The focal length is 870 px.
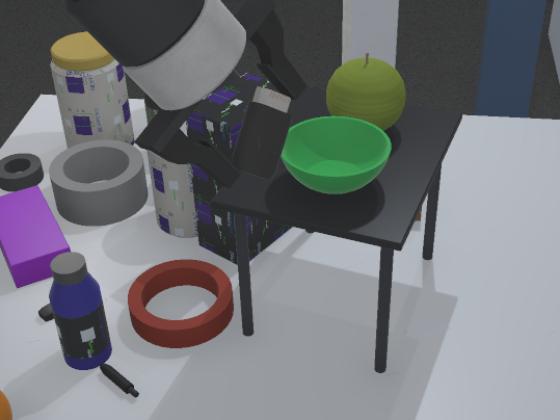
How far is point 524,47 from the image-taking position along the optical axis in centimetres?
223.8

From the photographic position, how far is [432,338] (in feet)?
2.694

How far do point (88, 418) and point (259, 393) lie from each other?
0.150m

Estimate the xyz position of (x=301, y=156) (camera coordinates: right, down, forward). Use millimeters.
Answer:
(19, -47, 753)

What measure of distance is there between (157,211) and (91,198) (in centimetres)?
7.4

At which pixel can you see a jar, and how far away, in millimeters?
[90,92], 1014 millimeters

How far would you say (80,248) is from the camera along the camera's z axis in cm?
94.4

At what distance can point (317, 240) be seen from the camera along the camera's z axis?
0.944 meters

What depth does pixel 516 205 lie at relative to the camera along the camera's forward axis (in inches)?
38.80

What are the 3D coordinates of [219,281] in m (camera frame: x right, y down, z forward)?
(-0.060, 0.071, 0.859)

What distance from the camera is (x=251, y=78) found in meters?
0.887

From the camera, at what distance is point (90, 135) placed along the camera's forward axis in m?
1.048

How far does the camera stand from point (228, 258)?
91.9 centimetres

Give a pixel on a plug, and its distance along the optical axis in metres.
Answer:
(118,379), 0.777 metres

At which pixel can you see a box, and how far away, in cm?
(26, 234), 91.7 cm
